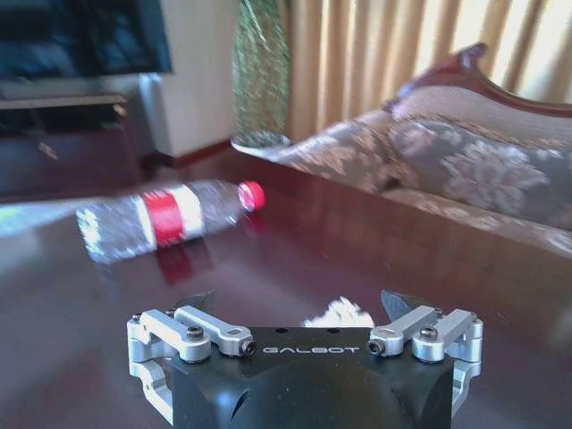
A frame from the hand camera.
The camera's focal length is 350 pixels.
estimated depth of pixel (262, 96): 194 centimetres
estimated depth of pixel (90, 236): 36 centimetres
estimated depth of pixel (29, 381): 27 centimetres
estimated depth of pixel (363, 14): 203 centimetres
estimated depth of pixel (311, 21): 224 centimetres
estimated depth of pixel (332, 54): 224 centimetres
